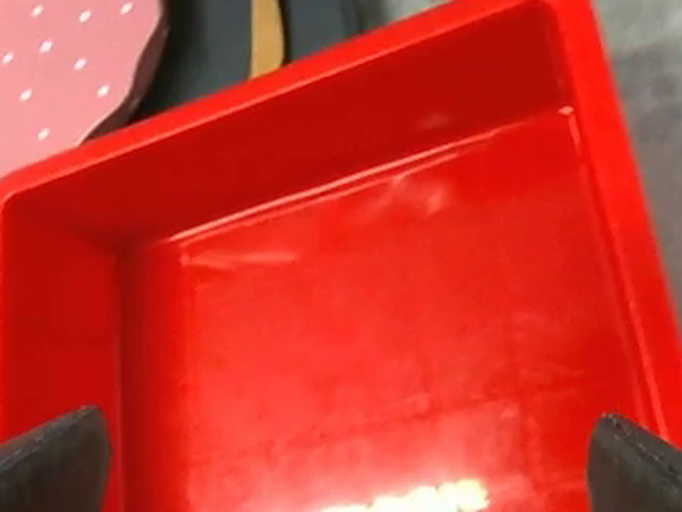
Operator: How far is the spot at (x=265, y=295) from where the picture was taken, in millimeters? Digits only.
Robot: 416
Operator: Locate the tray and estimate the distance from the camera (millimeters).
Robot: (x=376, y=333), 384 millimeters
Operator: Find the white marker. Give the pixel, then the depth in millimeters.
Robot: Not in the image.
